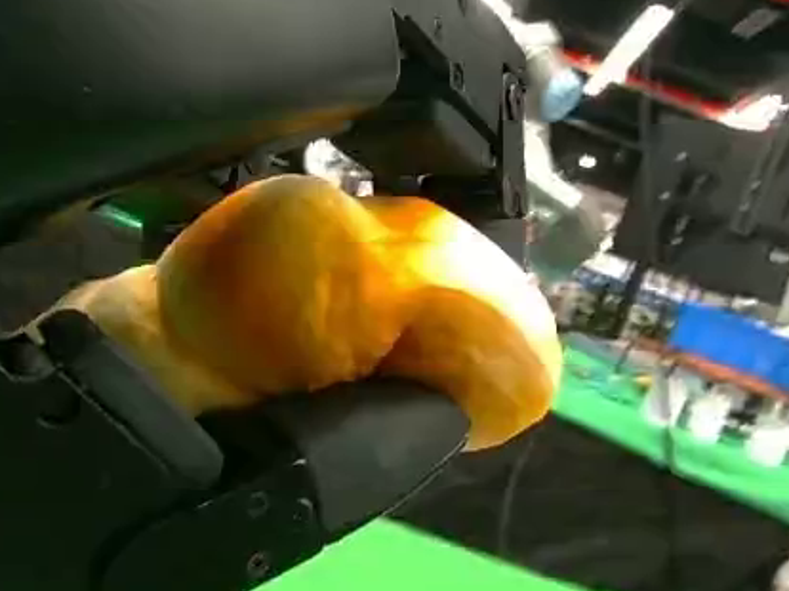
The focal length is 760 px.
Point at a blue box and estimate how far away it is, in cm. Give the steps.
Location: (711, 332)
Opposite edges: (750, 374), (768, 326)
Size in pixels = sqrt((768 - 750)^2 + (374 - 326)^2) = 51 px
Physical size ≈ 7.2 cm
Depth = focal length * physical size / size in pixels = 760 * 7.2 / 51 = 107.3 cm
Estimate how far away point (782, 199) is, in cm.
224.7
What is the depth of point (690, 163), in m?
2.458
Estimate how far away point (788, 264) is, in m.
2.222
